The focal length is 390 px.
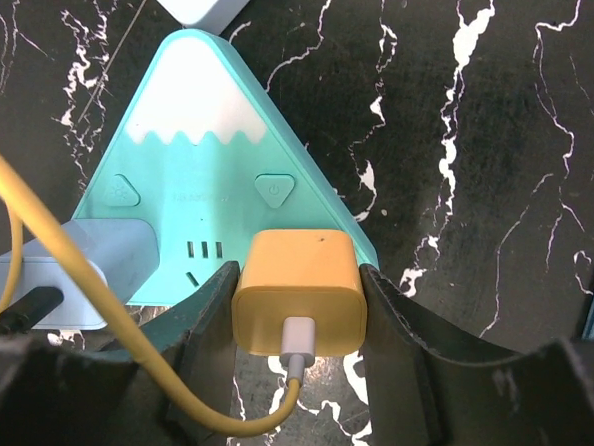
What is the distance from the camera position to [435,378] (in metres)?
0.06

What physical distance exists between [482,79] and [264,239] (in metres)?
0.13

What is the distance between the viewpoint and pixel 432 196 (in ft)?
0.63

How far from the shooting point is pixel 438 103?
186 mm

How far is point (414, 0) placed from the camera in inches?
7.16

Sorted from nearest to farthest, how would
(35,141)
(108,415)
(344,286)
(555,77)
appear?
1. (108,415)
2. (344,286)
3. (555,77)
4. (35,141)

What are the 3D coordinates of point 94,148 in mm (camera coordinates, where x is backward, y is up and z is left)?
(-207, 39, 106)

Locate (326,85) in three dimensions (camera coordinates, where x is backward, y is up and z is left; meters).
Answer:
(-0.190, 0.067, -0.014)

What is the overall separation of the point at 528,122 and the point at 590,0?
59 mm

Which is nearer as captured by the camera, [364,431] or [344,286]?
[344,286]

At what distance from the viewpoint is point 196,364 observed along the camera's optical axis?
8.2 cm

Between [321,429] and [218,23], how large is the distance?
0.21m

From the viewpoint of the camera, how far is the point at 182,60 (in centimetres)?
14.3

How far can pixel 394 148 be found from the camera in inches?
7.51

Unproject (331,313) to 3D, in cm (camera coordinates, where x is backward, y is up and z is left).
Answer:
(-11.9, -2.7, -1.1)

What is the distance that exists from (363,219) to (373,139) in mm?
40

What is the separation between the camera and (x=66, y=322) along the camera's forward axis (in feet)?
0.44

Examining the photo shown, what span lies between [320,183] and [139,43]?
0.12 metres

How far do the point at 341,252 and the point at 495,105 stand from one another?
0.11 metres

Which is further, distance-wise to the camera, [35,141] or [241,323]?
[35,141]

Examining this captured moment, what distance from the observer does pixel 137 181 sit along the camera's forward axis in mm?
160

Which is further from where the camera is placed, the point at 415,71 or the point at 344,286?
the point at 415,71

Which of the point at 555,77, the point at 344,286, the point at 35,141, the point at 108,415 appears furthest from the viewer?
the point at 35,141
